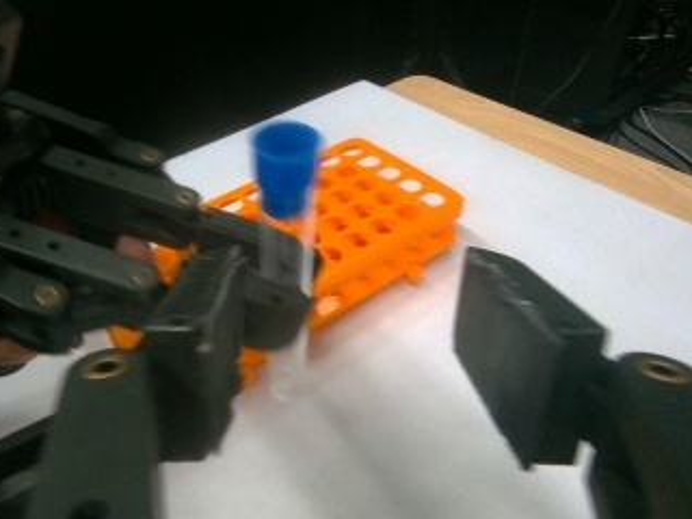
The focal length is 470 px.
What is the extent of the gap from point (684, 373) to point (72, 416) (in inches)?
3.28

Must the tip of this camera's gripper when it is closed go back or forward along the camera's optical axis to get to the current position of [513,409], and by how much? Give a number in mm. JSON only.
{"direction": "back", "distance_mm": 29}

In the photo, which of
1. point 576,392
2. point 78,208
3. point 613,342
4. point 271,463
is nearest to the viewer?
point 576,392

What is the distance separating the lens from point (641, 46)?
1.522m

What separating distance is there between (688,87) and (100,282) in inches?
88.11

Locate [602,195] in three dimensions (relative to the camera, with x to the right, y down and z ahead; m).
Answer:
(0.210, -0.053, 0.405)

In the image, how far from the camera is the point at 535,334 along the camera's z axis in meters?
0.075

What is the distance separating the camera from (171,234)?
0.493ft

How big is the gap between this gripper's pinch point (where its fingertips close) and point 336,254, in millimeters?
190

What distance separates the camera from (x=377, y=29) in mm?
1444

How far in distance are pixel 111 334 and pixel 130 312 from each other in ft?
0.531

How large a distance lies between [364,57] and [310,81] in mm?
231

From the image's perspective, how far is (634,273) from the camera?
341 millimetres

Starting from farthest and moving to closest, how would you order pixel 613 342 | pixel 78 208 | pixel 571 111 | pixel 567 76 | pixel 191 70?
pixel 571 111, pixel 567 76, pixel 191 70, pixel 613 342, pixel 78 208

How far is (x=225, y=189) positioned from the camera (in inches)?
17.21

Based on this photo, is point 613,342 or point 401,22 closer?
point 613,342

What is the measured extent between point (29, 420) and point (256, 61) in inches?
42.86

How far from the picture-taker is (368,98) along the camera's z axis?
1.828 feet

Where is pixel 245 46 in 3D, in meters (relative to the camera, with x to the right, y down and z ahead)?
(-0.248, -0.525, 1.135)

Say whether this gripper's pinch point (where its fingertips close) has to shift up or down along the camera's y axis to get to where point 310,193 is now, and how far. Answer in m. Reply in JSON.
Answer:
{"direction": "up", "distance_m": 0.022}

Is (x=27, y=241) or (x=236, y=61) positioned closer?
(x=27, y=241)

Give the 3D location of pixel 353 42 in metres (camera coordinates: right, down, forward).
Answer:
(0.020, -0.646, 1.399)

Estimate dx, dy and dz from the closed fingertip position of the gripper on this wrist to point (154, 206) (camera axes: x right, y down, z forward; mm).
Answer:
(-60, -23, 33)

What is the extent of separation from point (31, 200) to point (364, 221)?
8.32 inches

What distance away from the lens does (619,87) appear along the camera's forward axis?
1.564 metres

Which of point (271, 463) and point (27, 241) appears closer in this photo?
point (27, 241)

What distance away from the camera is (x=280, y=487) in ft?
0.792
